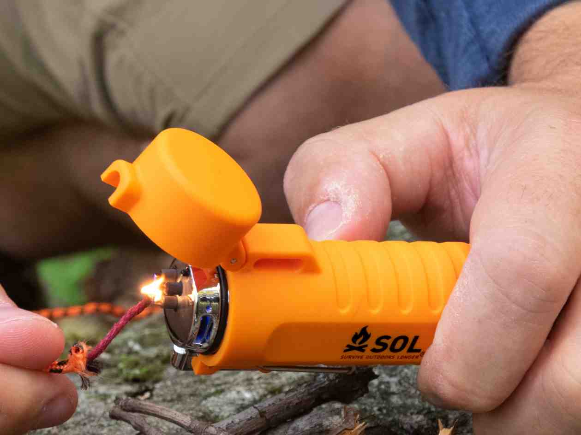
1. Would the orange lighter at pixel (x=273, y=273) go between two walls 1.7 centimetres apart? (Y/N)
N
